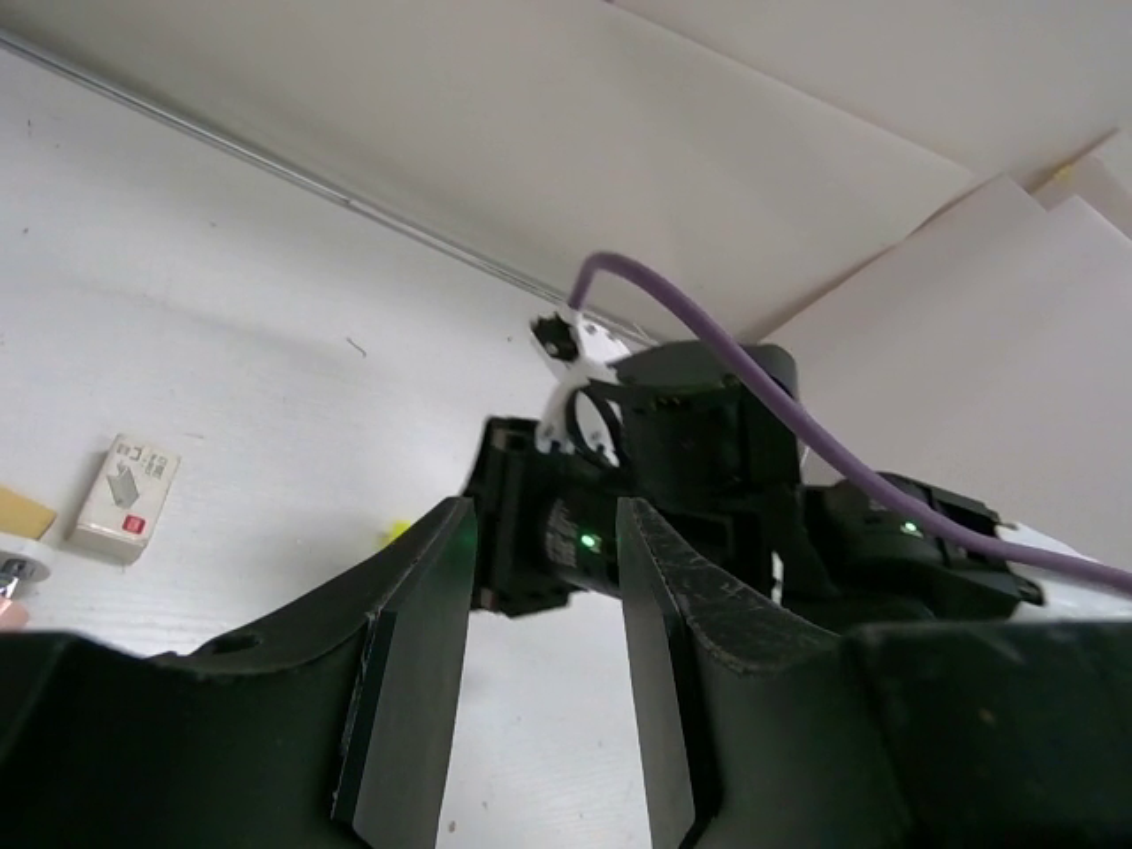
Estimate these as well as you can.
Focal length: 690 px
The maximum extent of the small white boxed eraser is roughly 6 centimeters.
